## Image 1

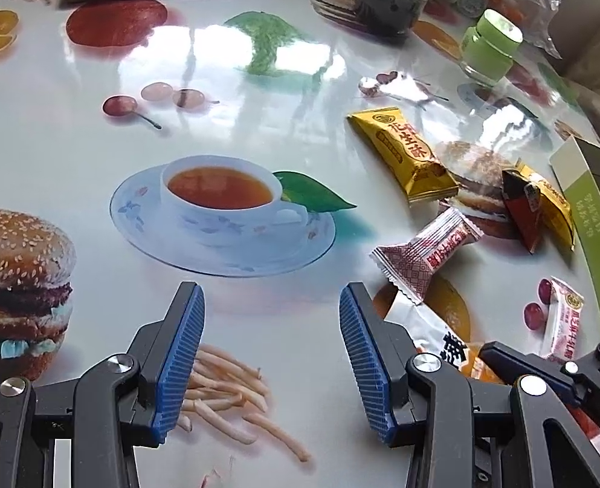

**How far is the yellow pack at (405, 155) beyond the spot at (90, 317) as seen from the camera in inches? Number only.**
2.7

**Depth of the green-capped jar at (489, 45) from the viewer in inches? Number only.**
11.3

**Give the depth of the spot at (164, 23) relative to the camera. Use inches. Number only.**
9.1

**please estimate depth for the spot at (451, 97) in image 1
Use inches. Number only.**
11.2

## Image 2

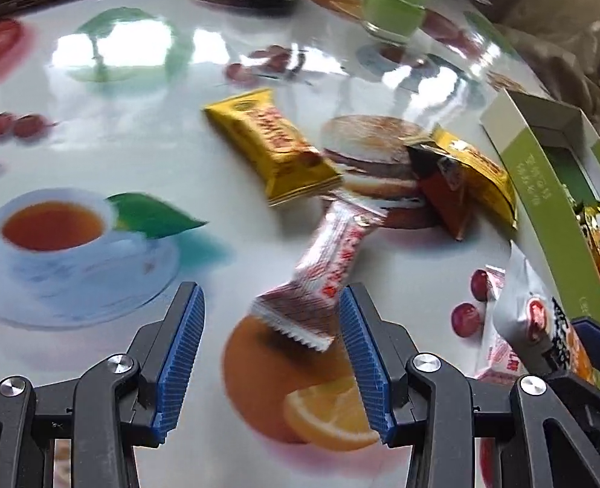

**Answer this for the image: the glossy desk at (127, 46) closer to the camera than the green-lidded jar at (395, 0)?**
Yes

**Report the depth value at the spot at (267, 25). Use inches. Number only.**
9.7

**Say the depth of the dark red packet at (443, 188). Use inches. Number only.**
7.6

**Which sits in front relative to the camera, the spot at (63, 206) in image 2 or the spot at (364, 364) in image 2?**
spot at (364, 364) in image 2

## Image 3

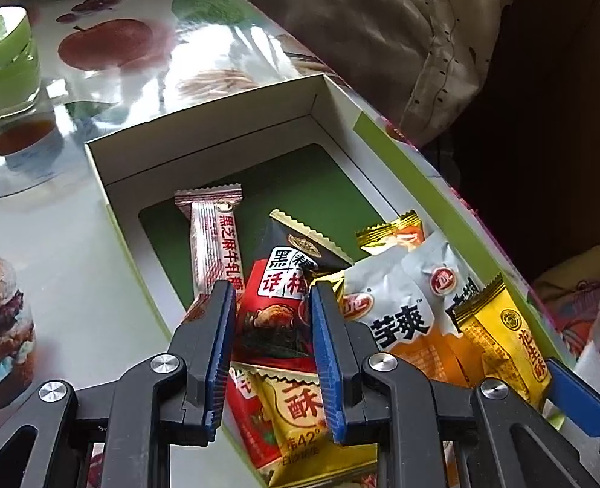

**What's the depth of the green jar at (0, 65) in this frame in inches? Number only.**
5.9

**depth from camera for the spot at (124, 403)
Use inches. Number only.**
2.6

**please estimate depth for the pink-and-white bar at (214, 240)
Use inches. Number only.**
6.2

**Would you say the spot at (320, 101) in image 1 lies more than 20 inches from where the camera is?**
No

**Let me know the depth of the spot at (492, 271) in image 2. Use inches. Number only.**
7.4

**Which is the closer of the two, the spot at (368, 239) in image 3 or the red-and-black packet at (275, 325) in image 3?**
red-and-black packet at (275, 325) in image 3

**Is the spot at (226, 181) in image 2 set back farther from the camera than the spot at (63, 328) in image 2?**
Yes

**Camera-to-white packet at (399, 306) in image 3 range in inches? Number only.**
6.5

